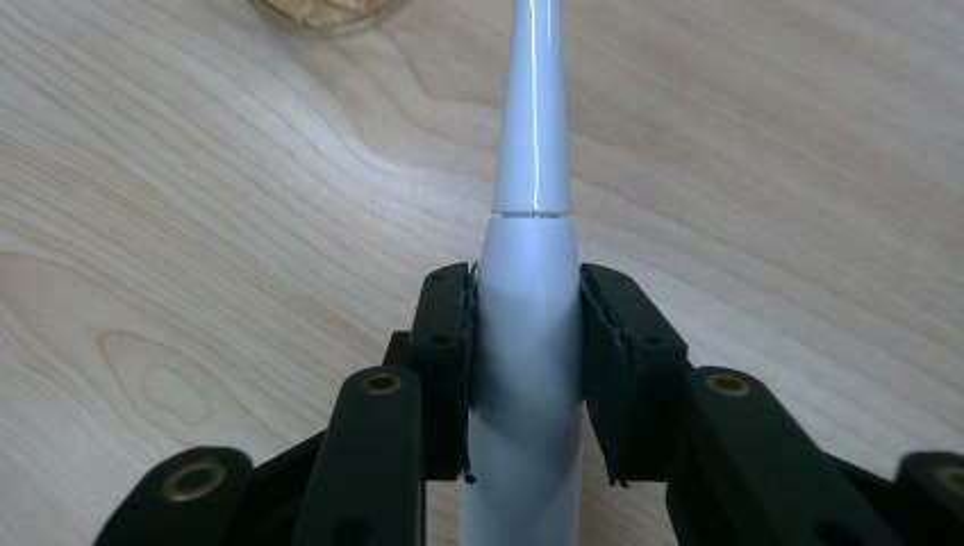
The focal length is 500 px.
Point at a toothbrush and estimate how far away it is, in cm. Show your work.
Pixel: (519, 501)
Edge pixels: (478, 271), (578, 276)
Apparent span = √((578 − 478)² + (276 − 271)²) = 100 px
Actual span ≈ 1.9 cm
Depth = focal length × actual span / apparent span = 500 × 1.9 / 100 = 9.5 cm
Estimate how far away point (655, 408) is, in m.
0.074
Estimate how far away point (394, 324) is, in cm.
14.4
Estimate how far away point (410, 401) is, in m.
0.067
